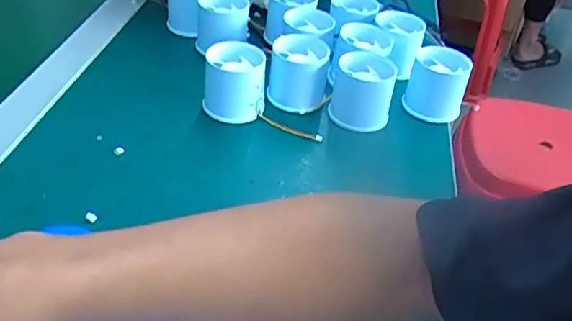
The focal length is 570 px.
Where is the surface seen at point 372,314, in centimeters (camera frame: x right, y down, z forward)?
(4.7, 8.4, 31.0)

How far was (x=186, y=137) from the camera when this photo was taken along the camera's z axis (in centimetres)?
47.8

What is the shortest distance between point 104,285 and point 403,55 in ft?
1.286

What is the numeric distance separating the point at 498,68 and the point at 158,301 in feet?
6.488

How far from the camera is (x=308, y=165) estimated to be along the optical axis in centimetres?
46.7

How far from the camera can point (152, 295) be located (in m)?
0.261

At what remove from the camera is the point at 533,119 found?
0.983 meters

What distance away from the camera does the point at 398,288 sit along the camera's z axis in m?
0.304

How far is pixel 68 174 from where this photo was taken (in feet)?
1.411

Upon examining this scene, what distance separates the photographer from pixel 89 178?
0.427 metres

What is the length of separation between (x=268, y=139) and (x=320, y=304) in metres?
0.209

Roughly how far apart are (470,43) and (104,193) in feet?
6.987

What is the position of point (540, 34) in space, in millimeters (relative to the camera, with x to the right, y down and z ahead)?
(813, -404, 1811)

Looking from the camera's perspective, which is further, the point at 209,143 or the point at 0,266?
the point at 209,143

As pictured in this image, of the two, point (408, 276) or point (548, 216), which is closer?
point (548, 216)

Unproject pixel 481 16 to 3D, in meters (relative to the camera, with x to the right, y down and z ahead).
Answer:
(0.725, -0.532, 2.103)

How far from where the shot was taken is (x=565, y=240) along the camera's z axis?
0.239 m

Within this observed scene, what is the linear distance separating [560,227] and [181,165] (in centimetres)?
29.0

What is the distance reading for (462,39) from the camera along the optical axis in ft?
7.151

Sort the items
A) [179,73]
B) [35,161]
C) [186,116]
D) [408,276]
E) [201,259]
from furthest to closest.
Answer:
[179,73] → [186,116] → [35,161] → [408,276] → [201,259]

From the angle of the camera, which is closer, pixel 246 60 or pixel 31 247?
pixel 31 247

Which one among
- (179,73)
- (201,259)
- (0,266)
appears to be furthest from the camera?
(179,73)

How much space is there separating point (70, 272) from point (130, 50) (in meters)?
0.381
